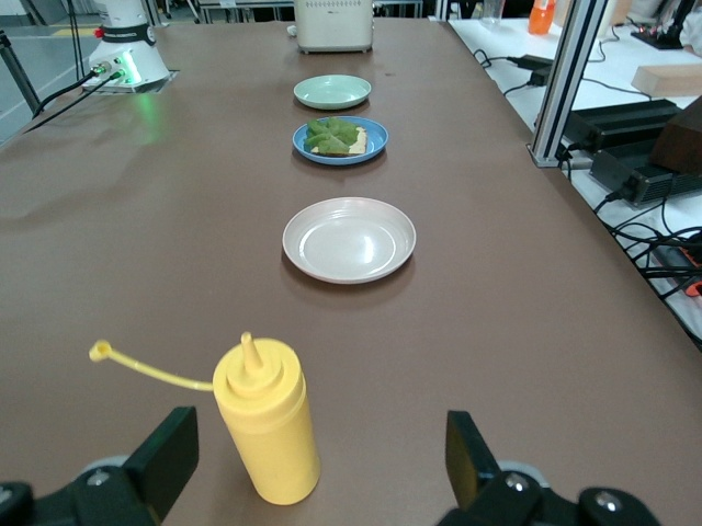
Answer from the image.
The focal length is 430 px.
Looking at the gripper camera image, is the bottle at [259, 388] wider than 27 millimeters? Format: JSON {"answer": true}
To reach the bottle in this image, which way should the white plate at [344, 240] go vertically? Format: JSON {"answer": "down"}
To get to the white plate at [344, 240], which way along the depth axis does the bottle move, closer to the camera or farther from it? Format: JSON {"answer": "farther"}
